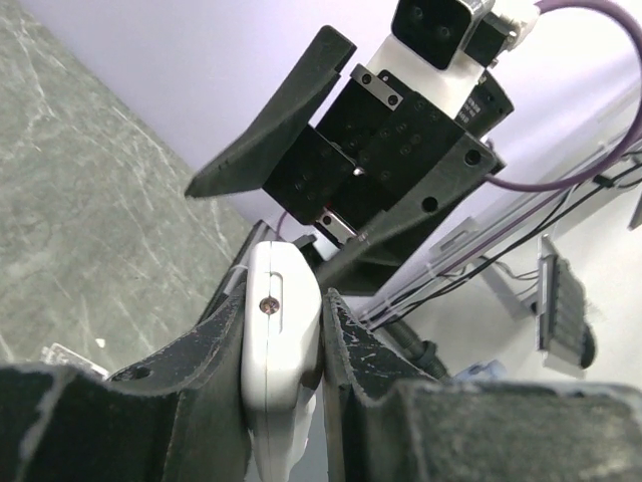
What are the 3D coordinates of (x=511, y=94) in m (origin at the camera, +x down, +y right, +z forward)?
(-0.256, 0.333, 0.765)

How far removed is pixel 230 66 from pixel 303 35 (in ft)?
0.443

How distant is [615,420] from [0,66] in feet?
2.380

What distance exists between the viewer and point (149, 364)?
80 mm

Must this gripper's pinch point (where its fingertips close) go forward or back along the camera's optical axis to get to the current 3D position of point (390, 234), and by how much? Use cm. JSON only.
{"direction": "forward", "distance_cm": 5.5}

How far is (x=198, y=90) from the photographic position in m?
0.757

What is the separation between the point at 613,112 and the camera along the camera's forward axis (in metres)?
0.778

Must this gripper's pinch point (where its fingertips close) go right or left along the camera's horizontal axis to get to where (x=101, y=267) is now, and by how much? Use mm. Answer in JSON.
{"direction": "left", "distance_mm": 233}

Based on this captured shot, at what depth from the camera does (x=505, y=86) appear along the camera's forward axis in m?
0.760

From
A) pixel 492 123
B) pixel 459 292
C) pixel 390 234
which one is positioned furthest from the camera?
pixel 459 292

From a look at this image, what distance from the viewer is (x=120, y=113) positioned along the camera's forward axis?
0.710 metres

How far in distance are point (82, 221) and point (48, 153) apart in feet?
0.351

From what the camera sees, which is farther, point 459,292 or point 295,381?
point 459,292

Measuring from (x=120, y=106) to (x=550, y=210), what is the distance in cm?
77.0

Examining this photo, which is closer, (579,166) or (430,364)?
(579,166)

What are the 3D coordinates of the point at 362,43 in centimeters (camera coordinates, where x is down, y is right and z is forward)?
(-32.2, 6.8, 70.8)

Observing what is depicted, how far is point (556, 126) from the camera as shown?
785 millimetres

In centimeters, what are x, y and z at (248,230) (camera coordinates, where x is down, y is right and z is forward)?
(-1.9, -13.5, 79.8)

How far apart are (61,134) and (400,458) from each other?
0.649 m

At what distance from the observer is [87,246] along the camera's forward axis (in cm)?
47.4

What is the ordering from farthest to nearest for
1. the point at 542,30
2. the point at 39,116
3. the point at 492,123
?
the point at 542,30 → the point at 39,116 → the point at 492,123

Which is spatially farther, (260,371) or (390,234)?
(390,234)

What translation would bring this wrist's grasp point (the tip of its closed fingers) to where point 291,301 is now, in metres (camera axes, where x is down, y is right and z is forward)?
(-0.003, 0.002, -0.038)

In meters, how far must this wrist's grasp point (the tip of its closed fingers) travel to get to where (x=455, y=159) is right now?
0.119

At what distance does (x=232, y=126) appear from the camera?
77.8 centimetres

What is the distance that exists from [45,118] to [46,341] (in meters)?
0.333

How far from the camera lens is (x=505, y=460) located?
0.031 m
